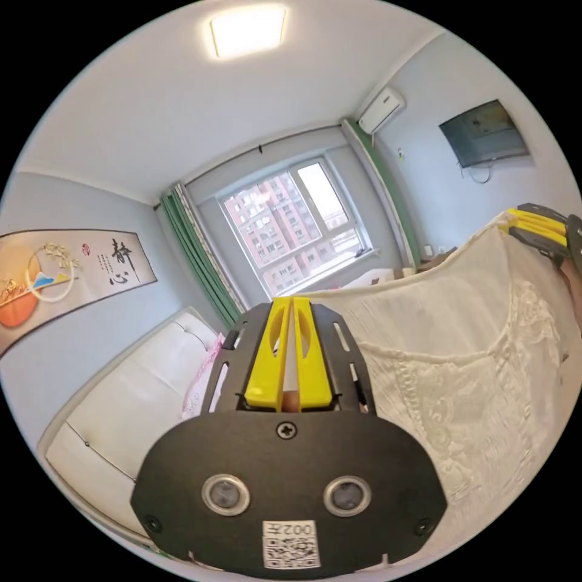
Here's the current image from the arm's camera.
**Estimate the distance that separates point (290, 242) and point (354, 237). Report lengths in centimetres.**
Just about 112.5 centimetres.

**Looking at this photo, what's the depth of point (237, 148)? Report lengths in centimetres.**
174.9 centimetres or so.

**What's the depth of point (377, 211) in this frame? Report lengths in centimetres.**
Roughly 244.2 centimetres from the viewpoint.

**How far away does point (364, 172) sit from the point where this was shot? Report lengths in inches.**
Maybe 87.8 inches.

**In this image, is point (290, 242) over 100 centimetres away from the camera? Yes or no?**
Yes.

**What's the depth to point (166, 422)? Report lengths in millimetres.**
Its depth is about 661 millimetres.

